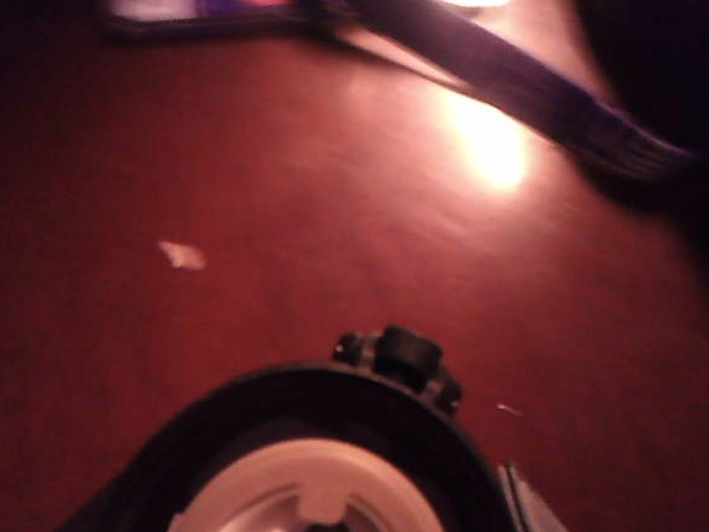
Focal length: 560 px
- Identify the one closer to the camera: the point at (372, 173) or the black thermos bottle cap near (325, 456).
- It's the black thermos bottle cap near (325, 456).
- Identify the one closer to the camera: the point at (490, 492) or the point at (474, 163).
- It's the point at (490, 492).
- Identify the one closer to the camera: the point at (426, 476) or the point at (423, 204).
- It's the point at (426, 476).
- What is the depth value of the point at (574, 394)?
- I'd estimate 12.7 cm.
